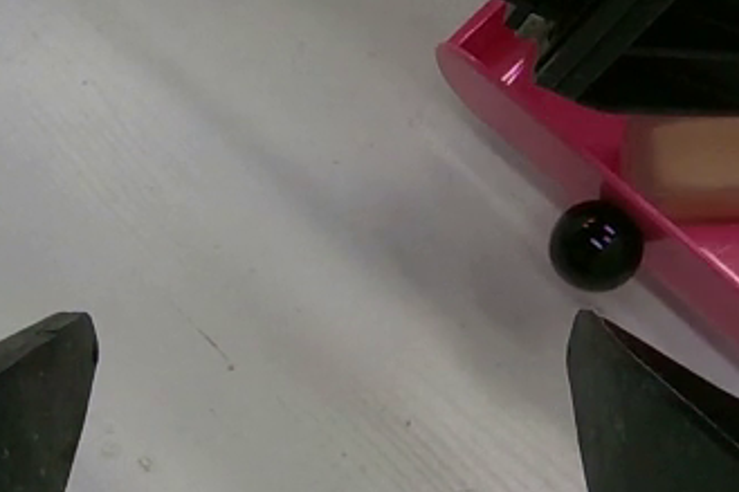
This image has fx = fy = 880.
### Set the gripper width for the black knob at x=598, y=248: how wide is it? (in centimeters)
3 centimeters.

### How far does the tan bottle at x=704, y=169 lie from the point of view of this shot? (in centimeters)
29 centimeters.

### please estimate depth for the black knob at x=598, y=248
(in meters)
0.30 meters.

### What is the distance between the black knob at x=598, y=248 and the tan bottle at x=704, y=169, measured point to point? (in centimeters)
4 centimeters.

